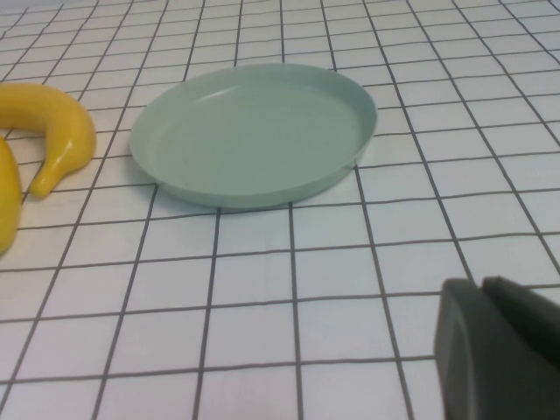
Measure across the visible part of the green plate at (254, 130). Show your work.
True span ≈ 18.4 cm
Edge pixels: (131, 152), (376, 121)
Apparent span = √((376 − 131)² + (152 − 121)²) = 247 px
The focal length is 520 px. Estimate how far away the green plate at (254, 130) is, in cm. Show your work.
Depth = focal length × true span ÷ apparent span = 520 × 18.4 ÷ 247 = 38.7 cm
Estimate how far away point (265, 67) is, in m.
0.472
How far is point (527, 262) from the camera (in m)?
0.300
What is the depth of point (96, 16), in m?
0.691
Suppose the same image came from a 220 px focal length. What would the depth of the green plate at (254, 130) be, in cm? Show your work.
Depth = focal length × true span ÷ apparent span = 220 × 18.4 ÷ 247 = 16.4 cm
